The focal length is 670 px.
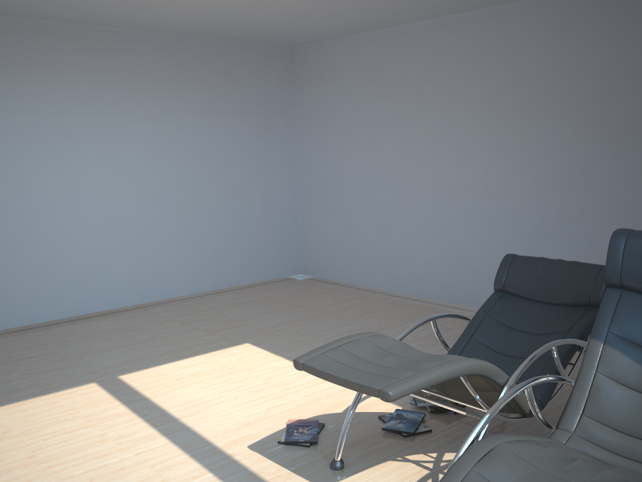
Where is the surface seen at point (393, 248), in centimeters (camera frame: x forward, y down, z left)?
(746, 8, -80)

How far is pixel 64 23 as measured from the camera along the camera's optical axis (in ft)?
20.9

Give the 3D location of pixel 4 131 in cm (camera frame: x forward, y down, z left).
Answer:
(608, -101, 293)

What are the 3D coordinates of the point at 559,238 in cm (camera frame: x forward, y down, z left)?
(598, -2, -212)

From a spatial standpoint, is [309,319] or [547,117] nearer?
[547,117]

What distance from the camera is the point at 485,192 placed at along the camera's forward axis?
649 cm

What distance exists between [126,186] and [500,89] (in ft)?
12.7

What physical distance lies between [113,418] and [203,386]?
2.37 ft

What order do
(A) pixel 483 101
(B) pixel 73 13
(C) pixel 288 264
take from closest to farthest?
(B) pixel 73 13, (A) pixel 483 101, (C) pixel 288 264

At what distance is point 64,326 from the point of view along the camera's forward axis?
6.46 m

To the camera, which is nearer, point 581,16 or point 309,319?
point 581,16

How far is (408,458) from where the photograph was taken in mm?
3635

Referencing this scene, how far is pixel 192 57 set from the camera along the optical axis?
7.33 metres

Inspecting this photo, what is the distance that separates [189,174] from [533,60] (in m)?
3.78

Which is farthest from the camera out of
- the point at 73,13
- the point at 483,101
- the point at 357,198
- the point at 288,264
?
the point at 288,264

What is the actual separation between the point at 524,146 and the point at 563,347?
2.91 m

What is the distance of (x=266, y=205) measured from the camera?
27.0ft

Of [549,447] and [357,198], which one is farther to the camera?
[357,198]

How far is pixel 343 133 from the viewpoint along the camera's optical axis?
7835 millimetres

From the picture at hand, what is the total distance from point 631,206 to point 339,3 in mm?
3004

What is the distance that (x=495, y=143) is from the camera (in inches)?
250

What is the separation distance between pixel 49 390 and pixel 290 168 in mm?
4481

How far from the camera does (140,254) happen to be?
280 inches
